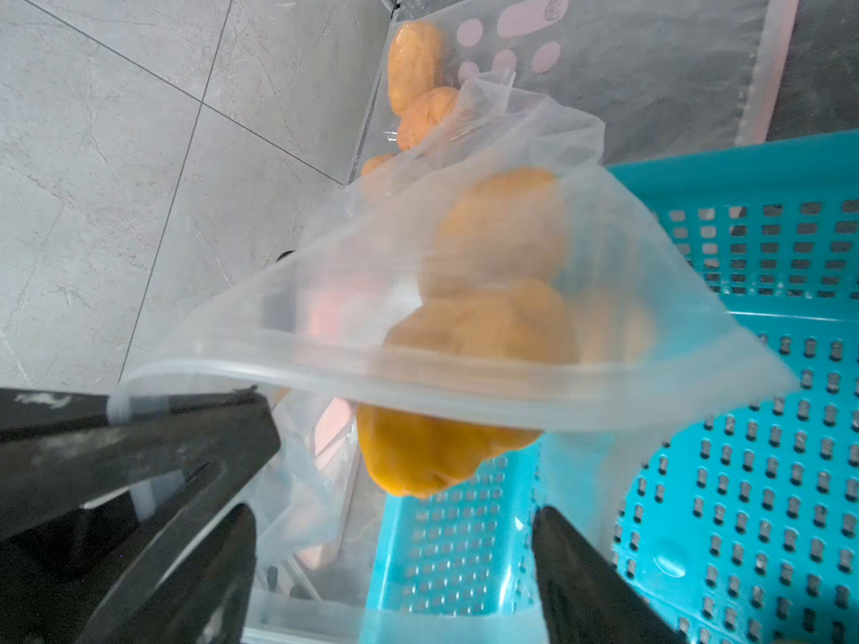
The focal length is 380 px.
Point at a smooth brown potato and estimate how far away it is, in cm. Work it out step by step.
Position in the image: (416, 52)
Edge pixels: (387, 65), (441, 71)
Apparent span = √((441 − 387)² + (71 − 65)²) = 54 px
True span ≈ 5.8 cm
Depth = focal length × true span ÷ apparent span = 380 × 5.8 ÷ 54 = 40.8 cm
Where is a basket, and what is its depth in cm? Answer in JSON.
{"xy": [787, 526], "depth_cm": 19.0}
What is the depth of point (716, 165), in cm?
15.4
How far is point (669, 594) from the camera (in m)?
0.215
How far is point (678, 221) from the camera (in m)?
0.182
